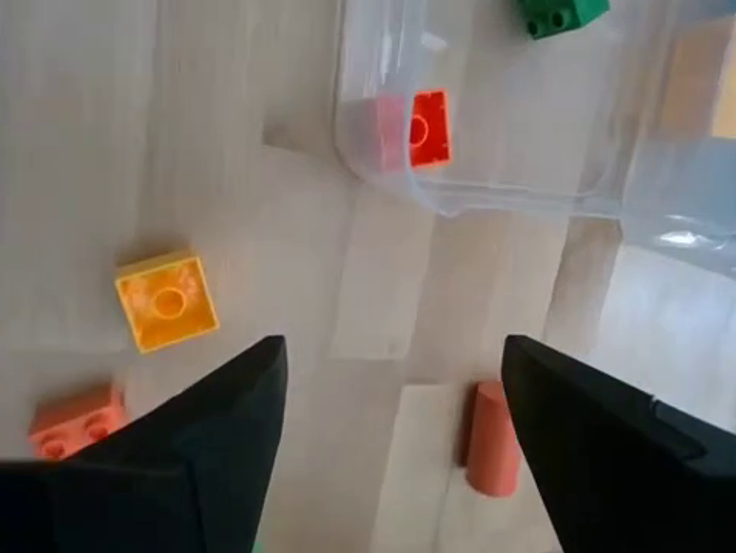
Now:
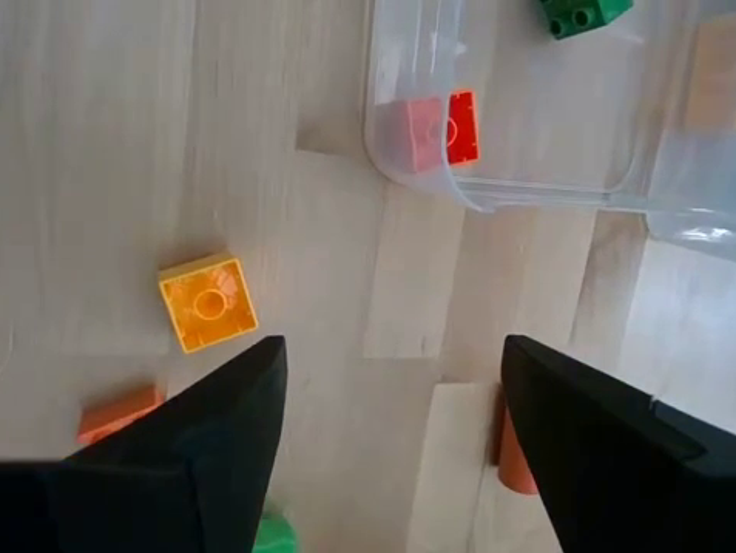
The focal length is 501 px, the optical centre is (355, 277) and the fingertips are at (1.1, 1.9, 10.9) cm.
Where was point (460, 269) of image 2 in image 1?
[430, 271]
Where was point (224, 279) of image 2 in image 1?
[184, 278]
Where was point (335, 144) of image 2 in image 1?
[303, 141]
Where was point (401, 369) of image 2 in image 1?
[369, 370]
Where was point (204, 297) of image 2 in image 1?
[163, 295]
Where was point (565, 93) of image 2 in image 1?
[540, 95]
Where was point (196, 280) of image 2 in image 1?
[155, 278]
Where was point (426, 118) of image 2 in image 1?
[394, 117]
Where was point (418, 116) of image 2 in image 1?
[387, 116]
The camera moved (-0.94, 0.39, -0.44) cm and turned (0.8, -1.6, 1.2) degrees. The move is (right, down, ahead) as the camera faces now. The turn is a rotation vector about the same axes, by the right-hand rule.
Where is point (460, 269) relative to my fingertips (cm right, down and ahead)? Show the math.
In image 1: (430, 271)
Lens distortion: small
With the camera's turn undone = (430, 271) rotated by (-0.8, 1.6, -1.2) degrees = (444, 276)
Shift in x = 444 - 460 = -16 px
Pixels from centre = 444 - 355 = 89 px
Depth = (focal length * move right - pixels from centre * move ahead) / shift = (501 * (-0.94) - 89 * (-0.44)) / (-16) = (-470.94 - (-39.16)) / (-16) = -431.78 / (-16) = 27.0 cm
Right of the camera = (x - centre x) * depth / focal length = (460 - 355) * 27.0 / 501 = 5.7 cm
Down from the camera = (y - centre y) * depth / focal length = (269 - 277) * 27.0 / 501 = -0.4 cm
Offset = (right, down, depth) - fingertips = (5.7, -0.4, 27.0) - (1.1, 1.9, 10.9) = (4.6, -2.3, 16.1) cm
If I closed now, would that point be between the fingertips? no
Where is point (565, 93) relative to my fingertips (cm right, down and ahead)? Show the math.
In image 1: (540, 95)
Lens distortion: small
With the camera's turn undone = (540, 95) rotated by (-0.8, 1.6, -1.2) degrees = (551, 97)
Shift in x = 551 - 565 = -14 px
Pixels from centre = 551 - 355 = 196 px
Depth = (focal length * move right - pixels from centre * move ahead) / shift = (501 * (-0.94) - 196 * (-0.44)) / (-14) = (-470.94 - (-86.24)) / (-14) = -384.7 / (-14) = 27.5 cm
Right of the camera = (x - centre x) * depth / focal length = (565 - 355) * 27.5 / 501 = 11.5 cm
Down from the camera = (y - centre y) * depth / focal length = (93 - 277) * 27.5 / 501 = -10.1 cm
Offset = (right, down, depth) - fingertips = (11.5, -10.1, 27.5) - (1.1, 1.9, 10.9) = (10.4, -12.0, 16.6) cm
If I closed now, would that point be between the fingertips? no
